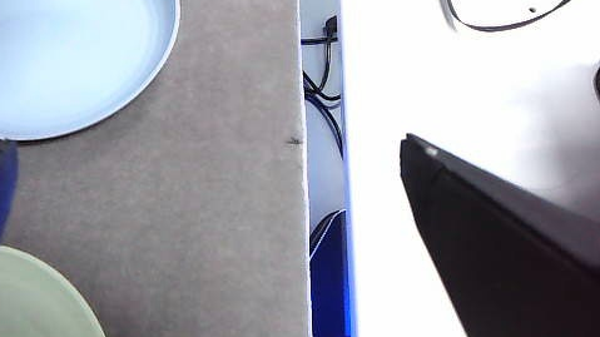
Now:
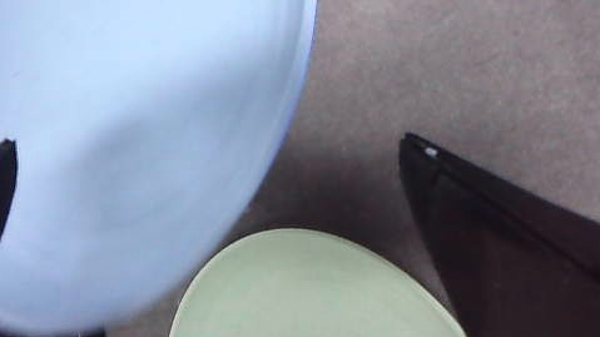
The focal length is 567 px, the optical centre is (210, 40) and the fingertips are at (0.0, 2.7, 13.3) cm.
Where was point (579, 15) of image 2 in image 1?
[281, 175]
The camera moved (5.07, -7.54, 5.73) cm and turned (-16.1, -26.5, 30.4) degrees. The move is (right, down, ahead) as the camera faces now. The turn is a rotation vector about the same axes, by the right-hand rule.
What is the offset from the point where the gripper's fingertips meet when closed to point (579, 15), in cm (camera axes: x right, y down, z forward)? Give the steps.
Match in image 1: (281, 175)
Lens distortion: small
Without the rotation = (281, 175) rotated by (16.1, 26.5, -30.4) degrees = (601, -115)
Shift in y = -115 − 15 = -130 px
Pixels from centre = -115 − 40 = -155 px
Depth = (focal length × move down − pixels from centre × move ahead) / shift = (567 × (-7.54) − (-155) × 5.73) / (-130) = (-4275.18 − (-888.15)) / (-130) = -3387.03 / (-130) = 26.1 cm
Right of the camera = (x − centre x) × depth / focal length = (579 − 210) × 26.1 / 567 = 17.0 cm
Down from the camera = (y − centre y) × depth / focal length = (15 − 40) × 26.1 / 567 = -1.2 cm
Offset = (right, down, depth) − fingertips = (17.0, -1.2, 26.1) − (0.0, 2.7, 13.3) = (17.0, -3.9, 12.8) cm
Would closing now pinch that exact spot? no
